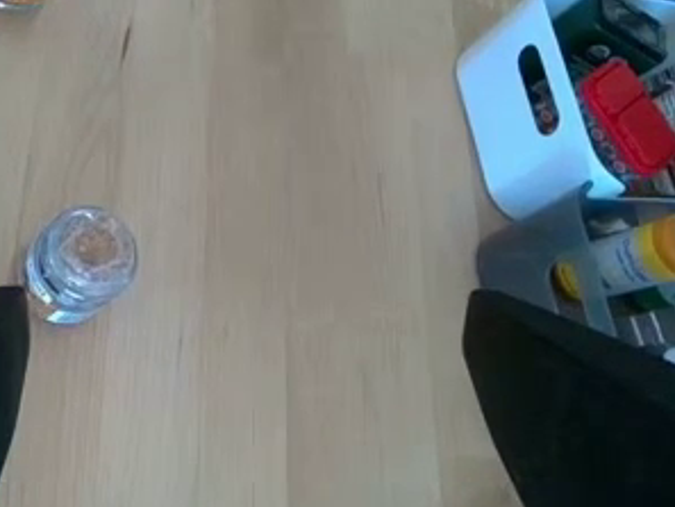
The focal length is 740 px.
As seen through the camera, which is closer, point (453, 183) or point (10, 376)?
point (10, 376)

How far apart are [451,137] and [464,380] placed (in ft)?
0.514

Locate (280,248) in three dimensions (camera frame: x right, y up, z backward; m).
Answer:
(-0.031, 0.003, -0.397)

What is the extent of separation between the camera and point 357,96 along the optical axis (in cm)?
46.4

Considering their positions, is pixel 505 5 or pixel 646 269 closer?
pixel 646 269

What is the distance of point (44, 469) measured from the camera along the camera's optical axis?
0.968ft

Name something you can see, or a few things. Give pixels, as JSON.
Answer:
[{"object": "little glass jar", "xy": [80, 255]}]

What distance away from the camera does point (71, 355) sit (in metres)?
0.314

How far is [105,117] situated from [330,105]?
0.145m

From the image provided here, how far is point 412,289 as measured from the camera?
44.2 centimetres

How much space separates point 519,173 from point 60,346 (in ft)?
0.980

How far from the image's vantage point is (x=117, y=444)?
31.6 centimetres

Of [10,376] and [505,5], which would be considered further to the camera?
[505,5]

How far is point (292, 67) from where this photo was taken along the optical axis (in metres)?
0.439

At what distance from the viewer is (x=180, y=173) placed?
37.3cm

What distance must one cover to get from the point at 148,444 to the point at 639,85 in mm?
349

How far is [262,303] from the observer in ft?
1.247

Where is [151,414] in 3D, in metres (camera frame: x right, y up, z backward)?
(-0.084, -0.073, -0.329)
